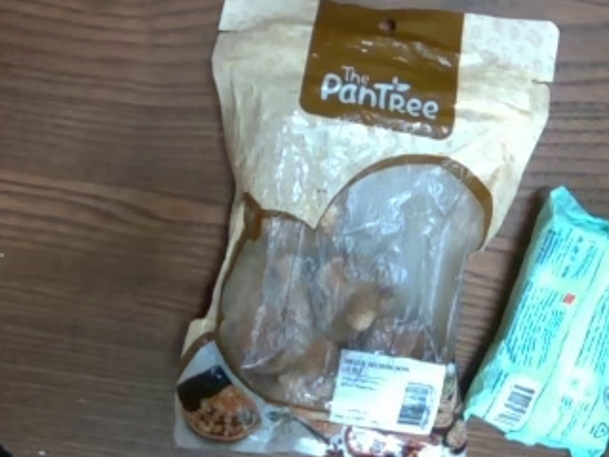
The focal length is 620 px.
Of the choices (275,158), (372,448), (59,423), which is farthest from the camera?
(59,423)

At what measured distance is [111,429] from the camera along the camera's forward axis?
1.044 feet

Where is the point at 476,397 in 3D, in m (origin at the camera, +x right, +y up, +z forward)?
(0.085, -0.083, 0.298)

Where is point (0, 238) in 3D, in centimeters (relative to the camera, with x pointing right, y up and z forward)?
(-15.1, -0.6, 31.0)

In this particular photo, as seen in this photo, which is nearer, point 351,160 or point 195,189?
point 351,160

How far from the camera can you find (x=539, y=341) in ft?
0.957

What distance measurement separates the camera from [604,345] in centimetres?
29.2

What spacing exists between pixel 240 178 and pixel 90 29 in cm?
10.6

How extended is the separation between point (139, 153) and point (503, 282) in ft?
0.636

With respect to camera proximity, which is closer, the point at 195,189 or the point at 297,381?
the point at 297,381

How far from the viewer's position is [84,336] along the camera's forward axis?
1.030 ft

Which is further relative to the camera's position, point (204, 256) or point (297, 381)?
point (204, 256)

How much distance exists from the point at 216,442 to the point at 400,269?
0.120 meters

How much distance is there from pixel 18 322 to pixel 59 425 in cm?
5.8

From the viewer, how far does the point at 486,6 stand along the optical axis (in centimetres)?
30.4

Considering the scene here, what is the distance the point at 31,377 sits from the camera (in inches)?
12.42

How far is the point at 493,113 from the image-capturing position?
28.2 cm

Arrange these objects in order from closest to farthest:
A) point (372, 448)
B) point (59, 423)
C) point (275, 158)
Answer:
point (275, 158) < point (372, 448) < point (59, 423)

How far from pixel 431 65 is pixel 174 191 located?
0.136 meters

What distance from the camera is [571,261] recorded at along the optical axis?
0.939 feet

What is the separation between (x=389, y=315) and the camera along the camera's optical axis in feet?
0.923

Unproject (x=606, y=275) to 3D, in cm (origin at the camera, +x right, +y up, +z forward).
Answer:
(14.2, -2.2, 28.7)

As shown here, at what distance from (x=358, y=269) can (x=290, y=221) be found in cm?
3.8
